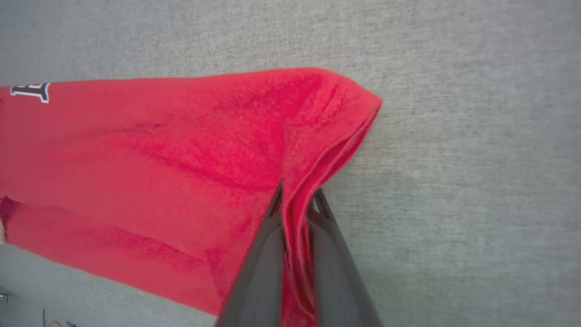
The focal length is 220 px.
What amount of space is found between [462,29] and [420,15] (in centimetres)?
1.8

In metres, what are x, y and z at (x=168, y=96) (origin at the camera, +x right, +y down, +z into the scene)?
(-0.068, -0.037, 0.125)

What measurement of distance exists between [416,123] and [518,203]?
1.98 inches

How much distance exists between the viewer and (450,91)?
3.58 inches

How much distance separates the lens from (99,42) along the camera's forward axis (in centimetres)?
15.4

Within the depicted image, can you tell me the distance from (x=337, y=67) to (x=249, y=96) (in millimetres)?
45

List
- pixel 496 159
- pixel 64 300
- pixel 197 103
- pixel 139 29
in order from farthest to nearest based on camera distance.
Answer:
pixel 64 300 > pixel 139 29 > pixel 197 103 > pixel 496 159

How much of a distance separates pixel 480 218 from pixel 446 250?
1.9 centimetres

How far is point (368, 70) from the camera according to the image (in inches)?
3.95

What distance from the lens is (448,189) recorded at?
0.300 ft

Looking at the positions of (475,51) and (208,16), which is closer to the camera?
(475,51)

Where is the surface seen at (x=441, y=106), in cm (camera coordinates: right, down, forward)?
(6.4, -2.3, 9.2)

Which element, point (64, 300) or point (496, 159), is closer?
point (496, 159)

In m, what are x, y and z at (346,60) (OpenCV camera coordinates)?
(0.027, -0.047, 0.103)

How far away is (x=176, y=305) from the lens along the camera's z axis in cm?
14.1

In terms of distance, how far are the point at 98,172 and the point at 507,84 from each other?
0.23m

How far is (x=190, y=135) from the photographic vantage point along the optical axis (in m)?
0.13

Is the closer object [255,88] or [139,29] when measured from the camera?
[255,88]

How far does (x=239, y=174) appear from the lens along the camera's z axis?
0.387 feet

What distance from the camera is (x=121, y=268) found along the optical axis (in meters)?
0.15

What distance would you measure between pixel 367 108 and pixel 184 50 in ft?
0.36

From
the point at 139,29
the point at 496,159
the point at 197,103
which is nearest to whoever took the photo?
the point at 496,159

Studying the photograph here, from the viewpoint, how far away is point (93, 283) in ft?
0.56
